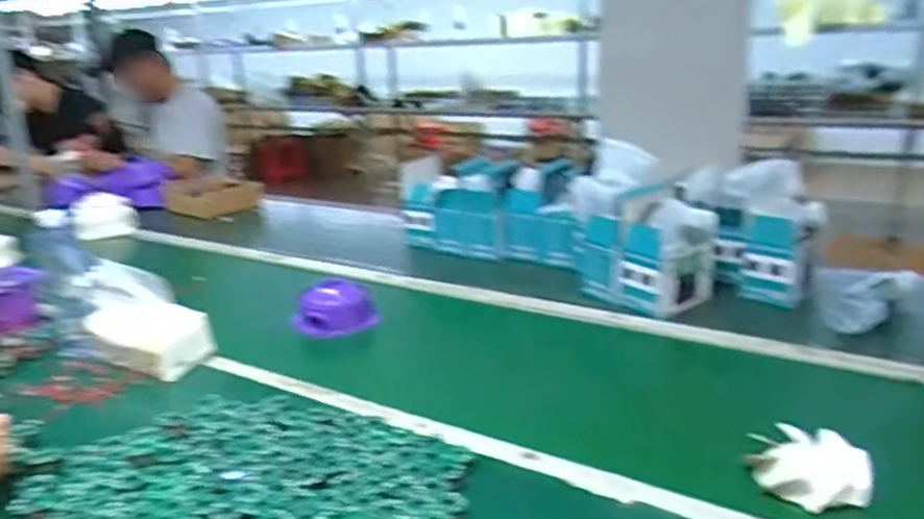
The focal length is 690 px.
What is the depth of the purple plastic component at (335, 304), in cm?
120.9
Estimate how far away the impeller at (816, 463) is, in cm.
74.4
